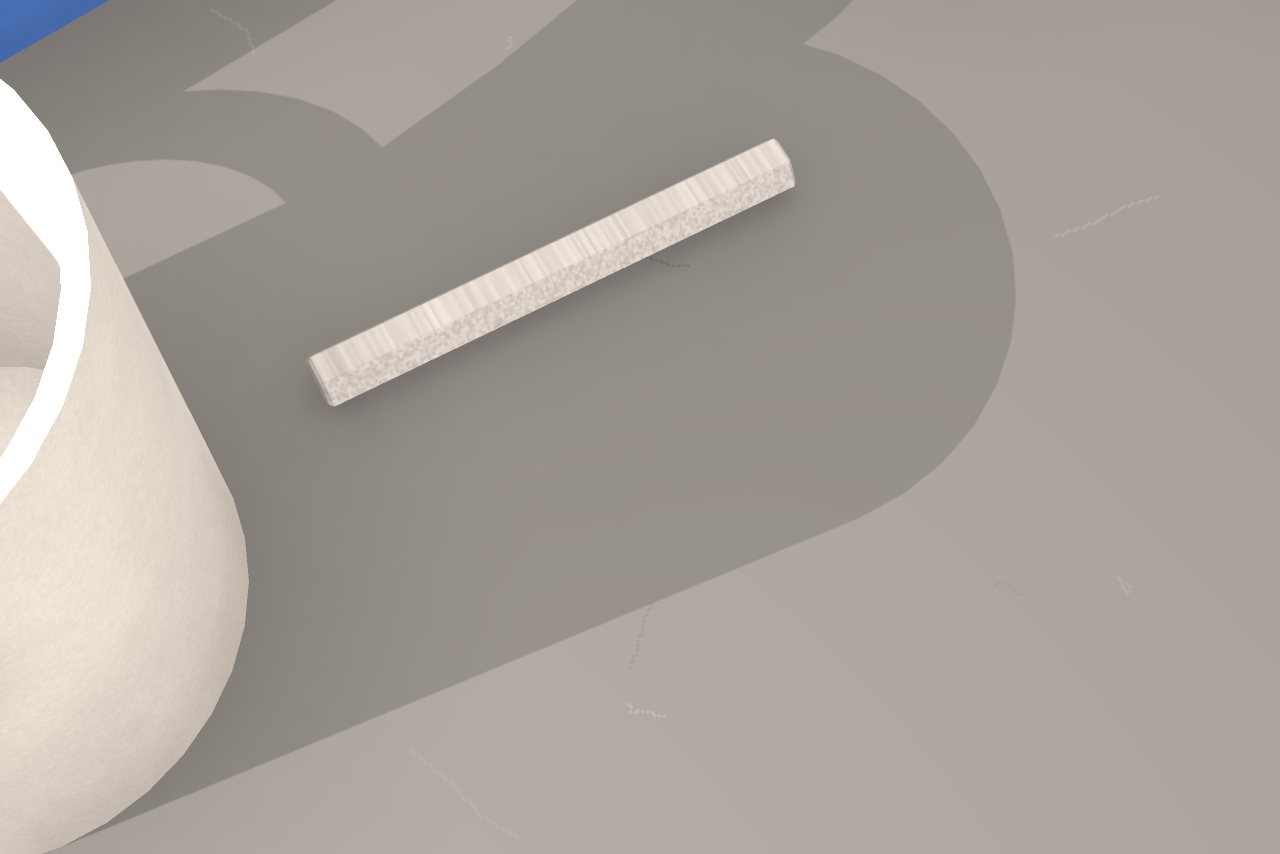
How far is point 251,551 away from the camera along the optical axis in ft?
0.916

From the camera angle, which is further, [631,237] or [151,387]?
[631,237]

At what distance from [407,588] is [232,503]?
2.8 centimetres

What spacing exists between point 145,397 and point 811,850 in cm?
10.8

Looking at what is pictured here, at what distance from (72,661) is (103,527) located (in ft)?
0.063

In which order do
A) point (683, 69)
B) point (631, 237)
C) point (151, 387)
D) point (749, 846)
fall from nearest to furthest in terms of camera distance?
point (151, 387)
point (749, 846)
point (631, 237)
point (683, 69)

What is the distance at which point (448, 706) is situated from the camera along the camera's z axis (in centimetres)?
27.0

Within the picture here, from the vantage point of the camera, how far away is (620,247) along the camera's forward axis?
292mm

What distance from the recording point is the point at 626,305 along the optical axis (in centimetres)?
29.6

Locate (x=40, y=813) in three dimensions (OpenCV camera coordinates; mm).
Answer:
(-76, 49, 248)

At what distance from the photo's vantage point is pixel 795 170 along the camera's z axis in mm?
305

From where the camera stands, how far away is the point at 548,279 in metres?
0.289

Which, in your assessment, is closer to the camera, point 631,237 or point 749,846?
point 749,846

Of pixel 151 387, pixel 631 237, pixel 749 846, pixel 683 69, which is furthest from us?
pixel 683 69

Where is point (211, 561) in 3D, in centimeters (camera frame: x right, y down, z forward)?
(-5.6, 1.7, 25.3)

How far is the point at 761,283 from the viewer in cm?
29.7

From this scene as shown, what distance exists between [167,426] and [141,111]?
0.097 meters

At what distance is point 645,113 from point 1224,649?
0.120 meters

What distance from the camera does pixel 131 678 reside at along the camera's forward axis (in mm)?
238

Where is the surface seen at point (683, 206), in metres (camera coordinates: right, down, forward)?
(0.007, -0.033, 0.294)

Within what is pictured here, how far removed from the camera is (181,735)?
10.34 inches

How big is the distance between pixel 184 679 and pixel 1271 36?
0.650 feet
